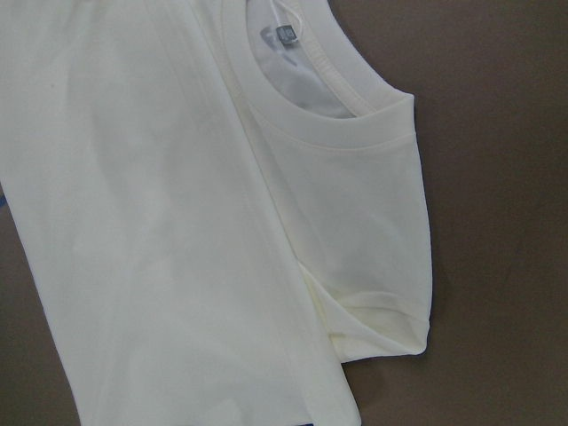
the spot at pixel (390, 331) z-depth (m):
0.264
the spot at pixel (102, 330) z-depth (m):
0.360
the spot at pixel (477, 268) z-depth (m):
0.245
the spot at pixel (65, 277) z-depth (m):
0.377
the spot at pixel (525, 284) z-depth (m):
0.235
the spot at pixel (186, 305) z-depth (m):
0.325
